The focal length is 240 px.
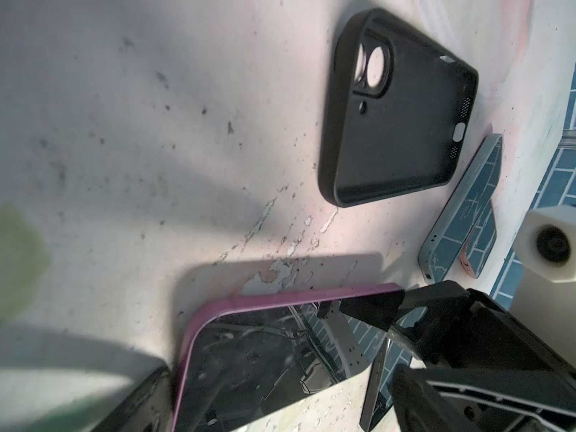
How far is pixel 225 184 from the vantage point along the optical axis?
87mm

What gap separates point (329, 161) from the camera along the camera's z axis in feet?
0.368

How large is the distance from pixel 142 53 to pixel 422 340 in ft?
0.675

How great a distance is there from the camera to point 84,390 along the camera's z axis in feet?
0.235

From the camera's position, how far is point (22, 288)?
58 millimetres

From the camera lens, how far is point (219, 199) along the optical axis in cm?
8.7

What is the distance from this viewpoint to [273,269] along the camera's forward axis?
11.2 centimetres

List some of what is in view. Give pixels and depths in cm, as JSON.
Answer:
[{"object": "empty black phone case", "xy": [392, 112], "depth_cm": 13.9}]

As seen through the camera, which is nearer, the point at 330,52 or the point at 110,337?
the point at 110,337

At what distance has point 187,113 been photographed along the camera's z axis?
0.243 feet

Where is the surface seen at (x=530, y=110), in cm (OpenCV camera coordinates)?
(32.1, -12.9, 34.5)

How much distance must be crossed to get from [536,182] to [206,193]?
31.03 inches

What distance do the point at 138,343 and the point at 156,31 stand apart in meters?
0.088

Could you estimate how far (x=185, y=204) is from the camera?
8.0 cm

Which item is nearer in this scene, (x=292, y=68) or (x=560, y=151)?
(x=292, y=68)

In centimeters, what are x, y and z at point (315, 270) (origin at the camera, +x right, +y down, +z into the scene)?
(1.5, 2.9, 13.4)

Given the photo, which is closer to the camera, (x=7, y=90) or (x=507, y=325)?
(x=7, y=90)

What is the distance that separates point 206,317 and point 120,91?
0.236ft
